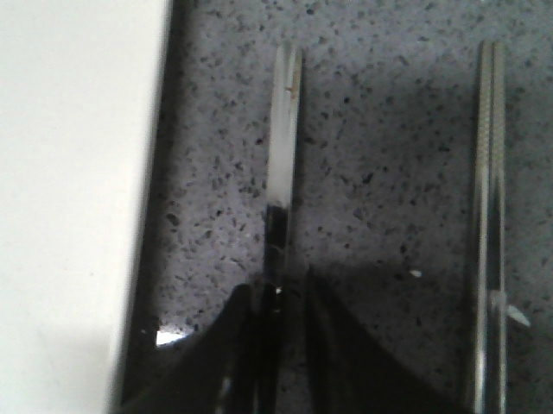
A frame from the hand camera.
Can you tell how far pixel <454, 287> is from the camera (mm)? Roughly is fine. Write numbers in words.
one hundred twenty-six millimetres

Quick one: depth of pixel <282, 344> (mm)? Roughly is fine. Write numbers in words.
one hundred twenty-five millimetres

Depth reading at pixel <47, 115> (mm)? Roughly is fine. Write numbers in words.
one hundred thirty-six millimetres

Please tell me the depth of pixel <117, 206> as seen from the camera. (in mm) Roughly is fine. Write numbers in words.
one hundred thirty-one millimetres

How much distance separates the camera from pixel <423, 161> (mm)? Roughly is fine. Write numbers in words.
one hundred thirty millimetres

